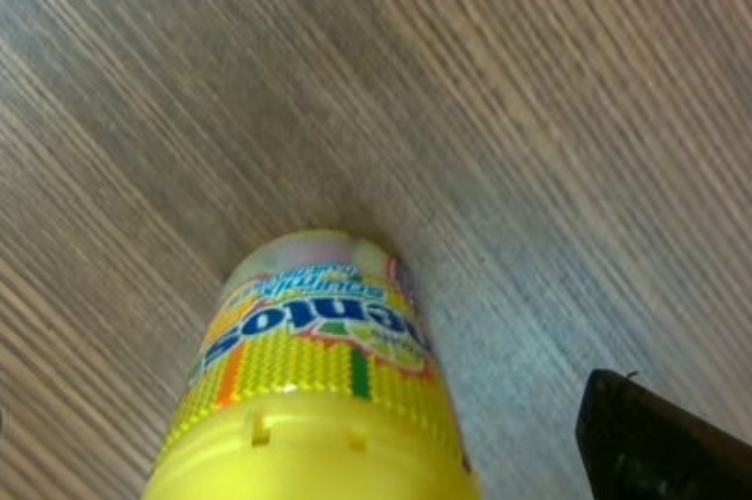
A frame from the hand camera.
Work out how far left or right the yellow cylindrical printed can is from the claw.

right 0.5 cm

